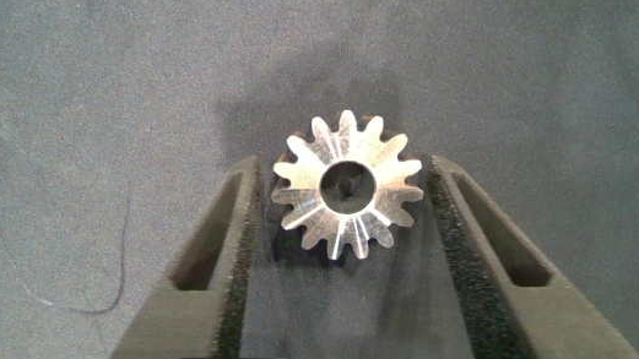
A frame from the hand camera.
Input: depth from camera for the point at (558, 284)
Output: 77 mm
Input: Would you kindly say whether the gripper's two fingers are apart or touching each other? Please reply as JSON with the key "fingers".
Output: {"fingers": "apart"}
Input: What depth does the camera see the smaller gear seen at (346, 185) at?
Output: 120 mm
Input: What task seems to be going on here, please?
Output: Grasping a gear
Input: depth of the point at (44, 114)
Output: 130 mm
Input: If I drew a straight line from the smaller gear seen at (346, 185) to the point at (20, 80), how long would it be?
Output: 113 mm
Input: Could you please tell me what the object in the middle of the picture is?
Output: A silver metal gear
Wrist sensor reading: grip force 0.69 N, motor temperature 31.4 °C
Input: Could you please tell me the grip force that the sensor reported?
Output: The reported grip force is 0.69 N.
